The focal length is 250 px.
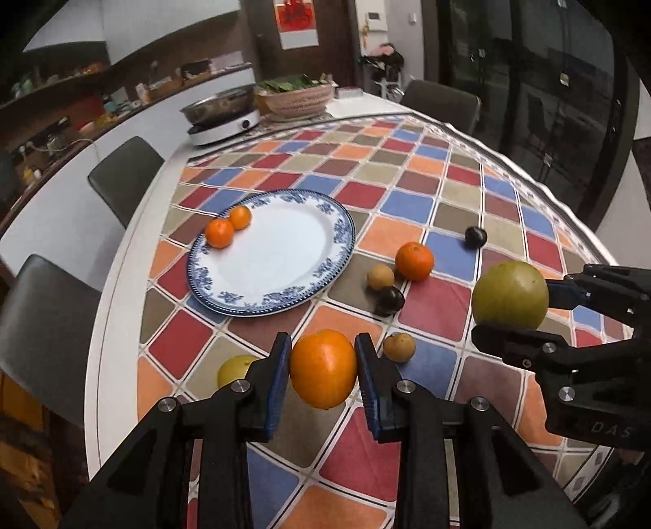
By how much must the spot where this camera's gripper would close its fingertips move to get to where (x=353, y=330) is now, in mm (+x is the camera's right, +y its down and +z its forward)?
(29, 15, 94)

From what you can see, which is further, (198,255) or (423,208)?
(423,208)

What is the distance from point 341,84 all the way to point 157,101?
1651 millimetres

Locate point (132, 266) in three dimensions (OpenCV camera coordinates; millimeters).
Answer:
(-316, -16, 328)

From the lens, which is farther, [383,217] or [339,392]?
[383,217]

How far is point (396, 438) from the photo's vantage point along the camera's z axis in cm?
6.7

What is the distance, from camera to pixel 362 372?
3.86 inches

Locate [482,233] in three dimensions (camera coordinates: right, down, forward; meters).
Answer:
(0.192, -0.052, 0.254)

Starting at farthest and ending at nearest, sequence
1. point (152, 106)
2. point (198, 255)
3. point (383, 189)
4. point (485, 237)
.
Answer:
point (152, 106)
point (383, 189)
point (198, 255)
point (485, 237)

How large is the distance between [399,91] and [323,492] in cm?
228.3

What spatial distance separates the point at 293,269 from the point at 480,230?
0.751 feet

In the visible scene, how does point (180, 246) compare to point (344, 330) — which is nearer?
point (344, 330)

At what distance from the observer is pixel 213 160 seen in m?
0.546

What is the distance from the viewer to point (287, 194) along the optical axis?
35.9 centimetres

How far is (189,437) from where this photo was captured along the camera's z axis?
0.209 ft

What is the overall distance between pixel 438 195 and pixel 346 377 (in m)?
0.338

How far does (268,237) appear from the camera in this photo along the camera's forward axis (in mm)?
318

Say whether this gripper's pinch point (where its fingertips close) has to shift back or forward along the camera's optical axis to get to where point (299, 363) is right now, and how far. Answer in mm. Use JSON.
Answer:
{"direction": "back", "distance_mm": 23}

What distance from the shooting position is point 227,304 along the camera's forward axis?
24.4 cm

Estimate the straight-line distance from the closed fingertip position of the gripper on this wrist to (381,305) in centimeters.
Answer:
10.5

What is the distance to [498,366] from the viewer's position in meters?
0.178

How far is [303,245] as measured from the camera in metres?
0.299

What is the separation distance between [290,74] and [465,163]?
83.58 inches

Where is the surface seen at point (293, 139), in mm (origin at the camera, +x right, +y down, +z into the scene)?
(-73, -341, 552)

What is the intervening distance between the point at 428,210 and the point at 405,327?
7.42 inches

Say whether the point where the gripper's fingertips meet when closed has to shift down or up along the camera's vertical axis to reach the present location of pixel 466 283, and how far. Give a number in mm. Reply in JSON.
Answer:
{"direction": "up", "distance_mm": 27}

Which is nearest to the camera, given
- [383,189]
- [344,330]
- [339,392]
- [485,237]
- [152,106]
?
[339,392]
